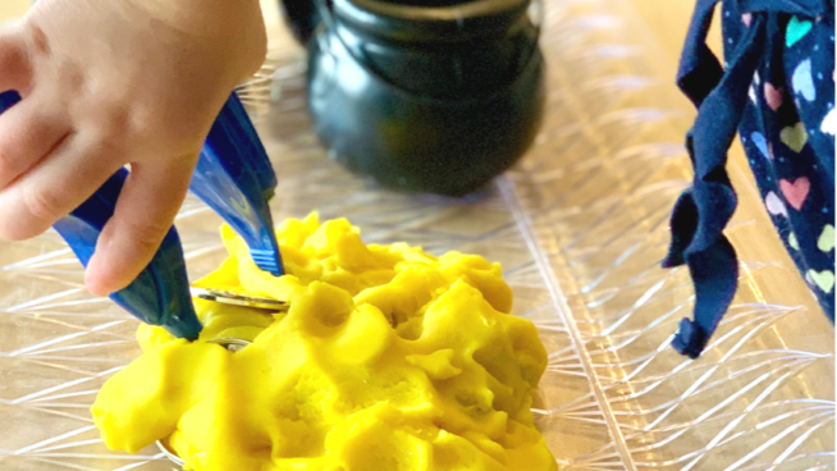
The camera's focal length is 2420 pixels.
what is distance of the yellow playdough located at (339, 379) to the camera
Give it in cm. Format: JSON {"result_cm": 58.5}
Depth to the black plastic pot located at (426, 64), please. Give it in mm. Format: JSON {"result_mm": 716}
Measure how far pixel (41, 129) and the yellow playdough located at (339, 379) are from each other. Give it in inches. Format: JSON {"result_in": 3.9}
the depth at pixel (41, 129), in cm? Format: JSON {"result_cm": 54.8}
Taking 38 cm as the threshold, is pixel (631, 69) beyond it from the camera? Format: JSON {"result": true}
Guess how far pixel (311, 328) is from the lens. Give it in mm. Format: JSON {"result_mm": 594}
